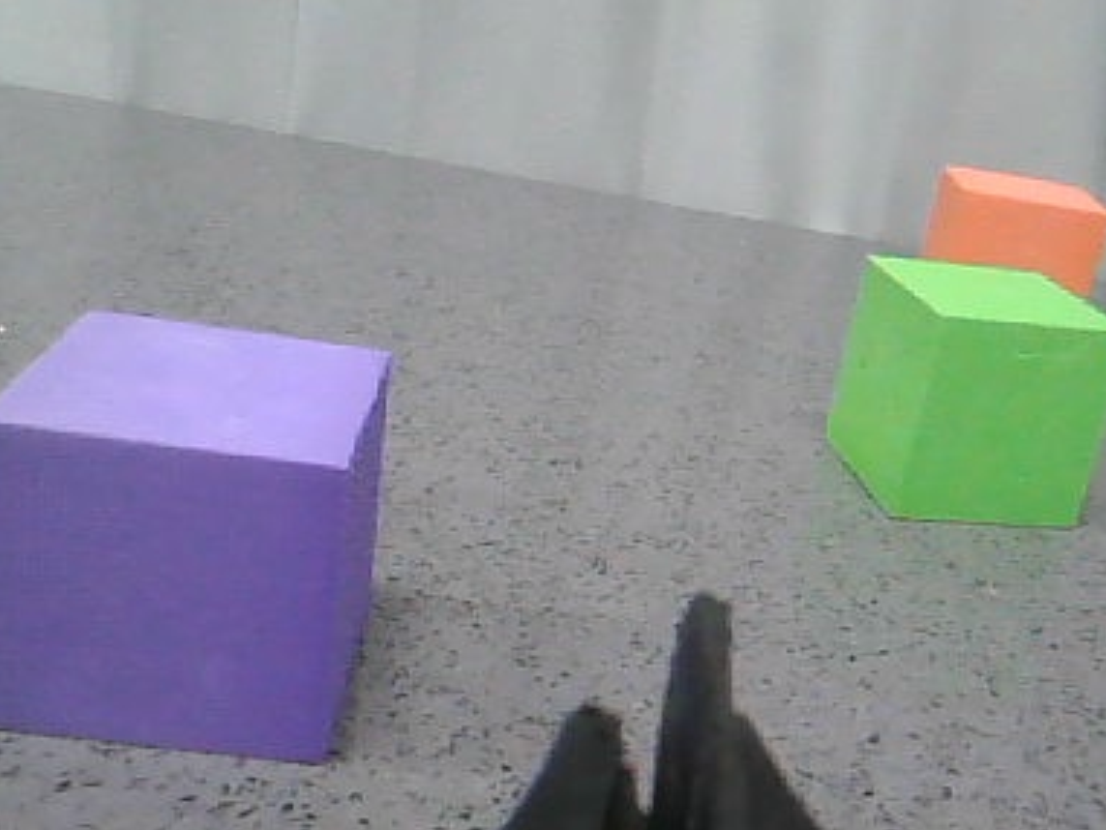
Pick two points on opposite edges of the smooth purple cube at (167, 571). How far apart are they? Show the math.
True size ≈ 8.2 cm
Edge pixels: (149, 744), (195, 325)
Apparent size = sqrt((195 - 149)^2 + (744 - 325)^2) = 422 px
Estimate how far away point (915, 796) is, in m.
0.282
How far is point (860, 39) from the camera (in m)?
0.718
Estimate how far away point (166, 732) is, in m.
0.254
